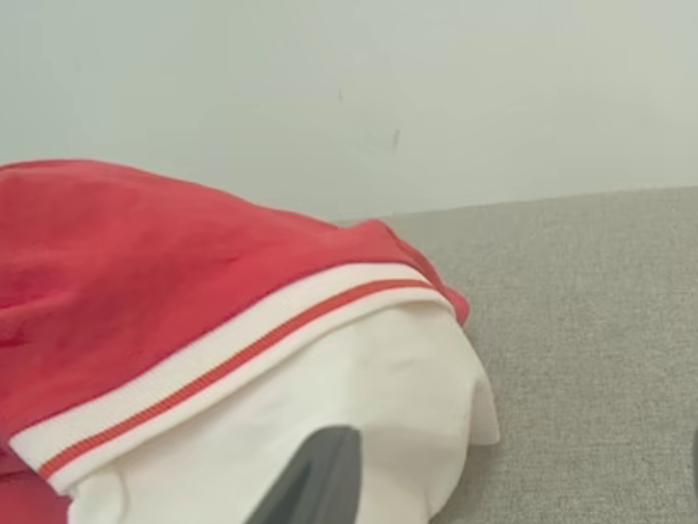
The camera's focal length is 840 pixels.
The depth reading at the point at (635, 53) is five hundred ninety-three millimetres.
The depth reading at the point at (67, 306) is two hundred eight millimetres.
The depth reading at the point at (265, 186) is six hundred ninety-six millimetres.
